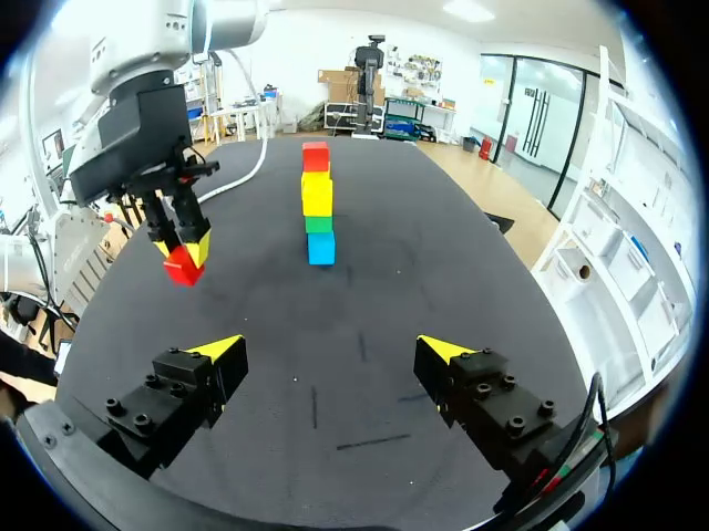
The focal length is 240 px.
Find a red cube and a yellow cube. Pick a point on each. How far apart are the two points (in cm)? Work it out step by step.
Red cube: pixel (316, 152), depth: about 24.9 cm
Yellow cube: pixel (316, 190), depth: about 22.9 cm
Difference in the image plane: about 5.4 cm
Depth difference = 24.9 - 22.9 = 2.0 cm
Distance = sqrt(difference in the image plane^2 + depth difference^2) = sqrt(5.4^2 + 2.0^2) = 5.8 cm
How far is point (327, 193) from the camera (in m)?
0.230
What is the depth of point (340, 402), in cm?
16.2
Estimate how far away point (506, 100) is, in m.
2.699
